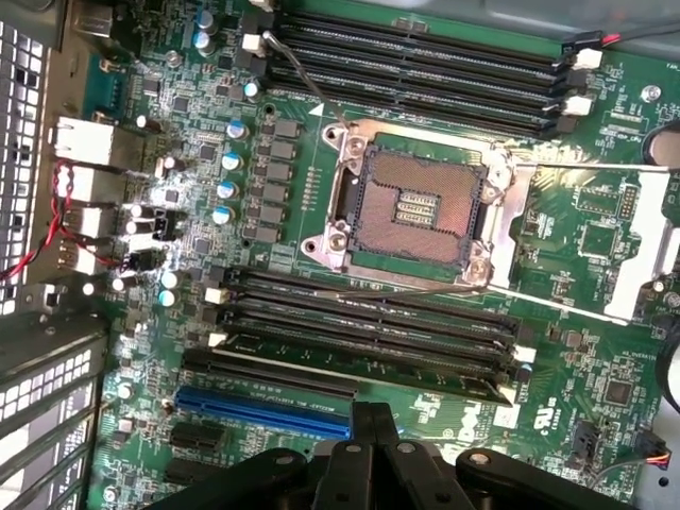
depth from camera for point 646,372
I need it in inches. Looks like 8.3 inches.
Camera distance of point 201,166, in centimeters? I'd estimate 20.7 centimeters.
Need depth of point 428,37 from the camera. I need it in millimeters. I'd say 197 millimeters.
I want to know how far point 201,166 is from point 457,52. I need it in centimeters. The distance is about 13.5 centimeters.
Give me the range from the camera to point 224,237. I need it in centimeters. I'd say 21.0 centimeters.
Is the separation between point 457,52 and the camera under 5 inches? No.
